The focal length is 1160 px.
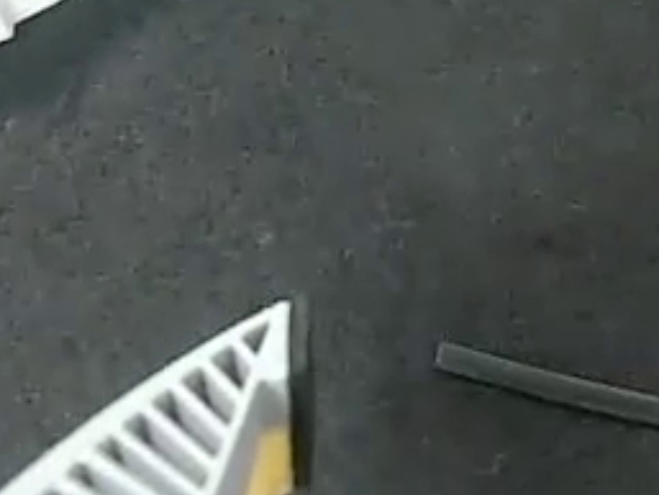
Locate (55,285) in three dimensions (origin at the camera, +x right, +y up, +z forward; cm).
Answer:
(-4.7, -0.6, 20.3)

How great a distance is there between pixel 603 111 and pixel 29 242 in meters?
0.105

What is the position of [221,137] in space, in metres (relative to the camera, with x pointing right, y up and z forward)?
(-0.020, 0.020, 0.211)

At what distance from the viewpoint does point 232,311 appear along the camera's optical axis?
201 mm

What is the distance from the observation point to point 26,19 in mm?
219

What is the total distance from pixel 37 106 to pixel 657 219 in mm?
113

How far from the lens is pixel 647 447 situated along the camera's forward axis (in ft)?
0.626

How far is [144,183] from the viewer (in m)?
0.208

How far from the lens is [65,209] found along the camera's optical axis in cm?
20.8

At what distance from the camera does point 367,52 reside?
214 mm

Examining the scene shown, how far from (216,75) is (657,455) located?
10.1 centimetres

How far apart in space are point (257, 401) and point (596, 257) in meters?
0.108

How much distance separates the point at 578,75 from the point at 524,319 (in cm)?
4.7

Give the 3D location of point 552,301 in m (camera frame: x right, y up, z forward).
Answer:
(0.038, -0.009, 0.199)

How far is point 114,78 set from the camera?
0.215 metres

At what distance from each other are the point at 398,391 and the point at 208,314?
0.114 feet

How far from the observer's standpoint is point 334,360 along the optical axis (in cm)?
19.7

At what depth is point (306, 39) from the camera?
216mm
